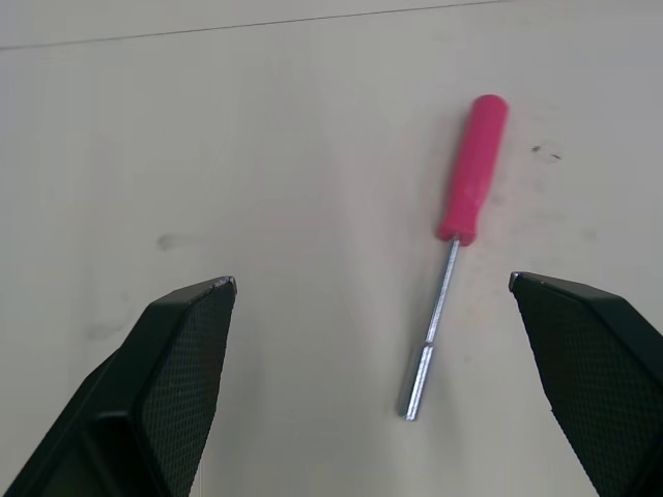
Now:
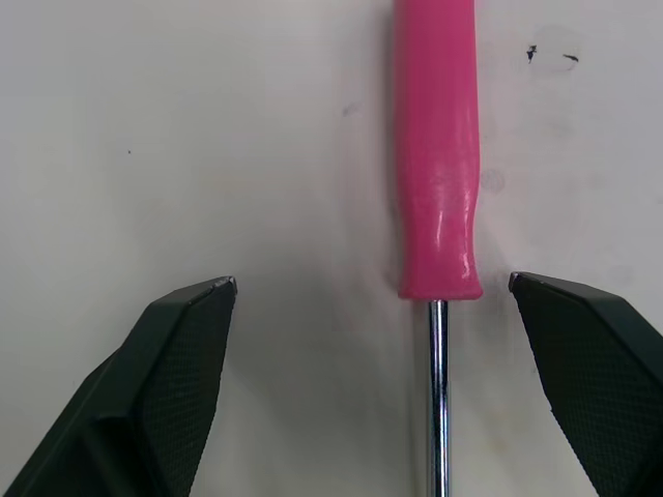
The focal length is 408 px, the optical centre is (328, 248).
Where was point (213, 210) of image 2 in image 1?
[376, 168]
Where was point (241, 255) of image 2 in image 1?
[383, 191]
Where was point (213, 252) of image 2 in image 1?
[371, 185]
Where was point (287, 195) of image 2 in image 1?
[412, 172]
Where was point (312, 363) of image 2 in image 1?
[400, 248]
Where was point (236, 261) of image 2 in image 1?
[380, 192]
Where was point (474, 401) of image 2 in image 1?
[476, 288]
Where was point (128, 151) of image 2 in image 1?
[346, 133]
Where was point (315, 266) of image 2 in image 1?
[416, 206]
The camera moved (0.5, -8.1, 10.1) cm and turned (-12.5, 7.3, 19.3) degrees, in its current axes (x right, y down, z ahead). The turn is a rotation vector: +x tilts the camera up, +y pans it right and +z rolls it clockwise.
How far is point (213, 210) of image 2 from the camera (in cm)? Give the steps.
Match in image 1: (376, 168)
Lens distortion: small
With the camera's turn undone = (376, 168) rotated by (12.5, -7.3, -19.3) degrees = (279, 68)
Disparity in y = 68 - 210 = -142 px
Pixels from centre = 68 - 248 = -180 px
Depth = (focal length * move down - pixels from centre * move ahead) / disparity = (408 * (-8.1) - (-180) * 10.1) / (-142) = (-3304.8 - (-1818)) / (-142) = -1486.8 / (-142) = 10.5 cm
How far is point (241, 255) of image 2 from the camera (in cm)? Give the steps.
Match in image 1: (383, 191)
Lens distortion: small
With the camera's turn undone = (383, 191) rotated by (12.5, -7.3, -19.3) degrees = (295, 91)
Disparity in y = 91 - 255 = -164 px
Pixels from centre = 91 - 248 = -157 px
Depth = (focal length * move down - pixels from centre * move ahead) / disparity = (408 * (-8.1) - (-157) * 10.1) / (-164) = (-3304.8 - (-1585.7)) / (-164) = -1719.1 / (-164) = 10.5 cm
